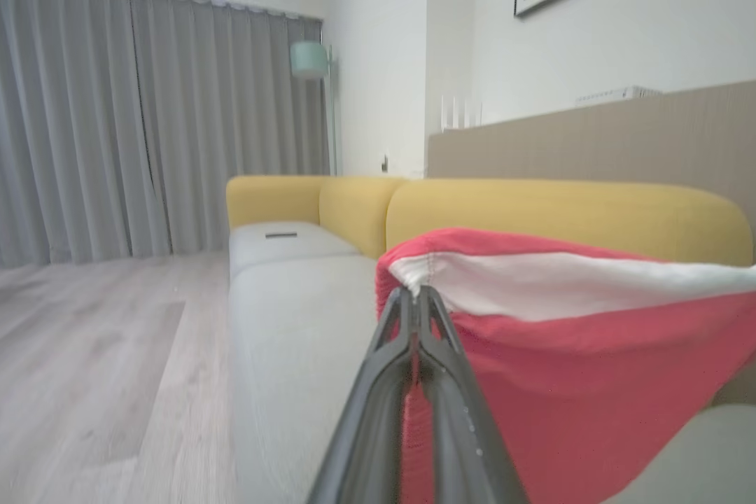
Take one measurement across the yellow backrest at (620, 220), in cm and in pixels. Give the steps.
Real span ≈ 109.3 cm
Endpoints: (388, 210), (749, 227)
Span in the image = √((749 - 388)² + (227 - 210)²) = 361 px
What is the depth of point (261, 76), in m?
2.998
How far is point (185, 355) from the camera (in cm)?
129.5
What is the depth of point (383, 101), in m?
2.098
